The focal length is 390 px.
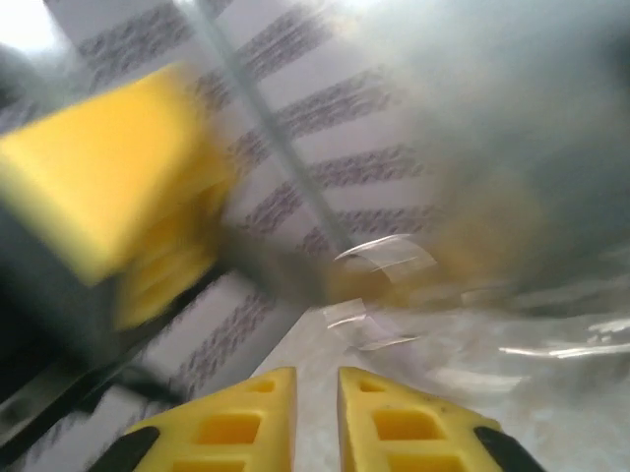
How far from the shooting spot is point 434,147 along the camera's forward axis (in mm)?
623

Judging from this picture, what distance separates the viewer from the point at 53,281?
0.286 ft

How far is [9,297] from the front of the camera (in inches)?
4.23

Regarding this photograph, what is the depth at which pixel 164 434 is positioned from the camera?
62mm

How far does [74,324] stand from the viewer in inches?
3.70

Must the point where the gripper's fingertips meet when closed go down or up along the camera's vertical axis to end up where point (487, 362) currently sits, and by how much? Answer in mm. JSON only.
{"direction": "down", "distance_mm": 132}

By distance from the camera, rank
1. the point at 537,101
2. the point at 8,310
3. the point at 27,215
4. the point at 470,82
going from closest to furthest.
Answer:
the point at 27,215 → the point at 8,310 → the point at 537,101 → the point at 470,82

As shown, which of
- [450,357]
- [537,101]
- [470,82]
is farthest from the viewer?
[450,357]

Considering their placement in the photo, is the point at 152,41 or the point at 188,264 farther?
the point at 152,41

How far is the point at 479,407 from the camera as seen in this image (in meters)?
0.482

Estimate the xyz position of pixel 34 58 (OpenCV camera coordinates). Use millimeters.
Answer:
(-430, -279, 588)

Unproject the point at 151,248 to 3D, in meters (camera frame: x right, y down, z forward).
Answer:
(-0.037, 0.002, 0.087)

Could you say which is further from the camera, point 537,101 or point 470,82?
point 470,82

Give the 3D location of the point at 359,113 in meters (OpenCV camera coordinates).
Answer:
(0.078, -0.221, 0.674)

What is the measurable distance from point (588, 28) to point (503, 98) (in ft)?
0.379

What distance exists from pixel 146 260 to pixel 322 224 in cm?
85.8

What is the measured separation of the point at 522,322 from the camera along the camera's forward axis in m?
0.548

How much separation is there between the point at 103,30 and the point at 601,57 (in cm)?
72.0

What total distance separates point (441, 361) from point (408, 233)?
1.018ft

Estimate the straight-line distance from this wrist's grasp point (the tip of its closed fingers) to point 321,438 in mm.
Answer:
543

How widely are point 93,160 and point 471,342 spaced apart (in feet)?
1.922

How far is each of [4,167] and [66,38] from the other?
27.84 inches

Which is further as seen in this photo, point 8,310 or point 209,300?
point 209,300

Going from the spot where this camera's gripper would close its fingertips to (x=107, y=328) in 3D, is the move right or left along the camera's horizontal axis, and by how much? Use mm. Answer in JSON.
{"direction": "left", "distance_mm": 50}

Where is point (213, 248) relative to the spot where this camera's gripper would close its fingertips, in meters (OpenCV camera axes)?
(-0.029, -0.033, 0.013)

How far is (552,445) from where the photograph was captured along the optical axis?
0.408 metres

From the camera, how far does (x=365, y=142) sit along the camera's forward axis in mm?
711
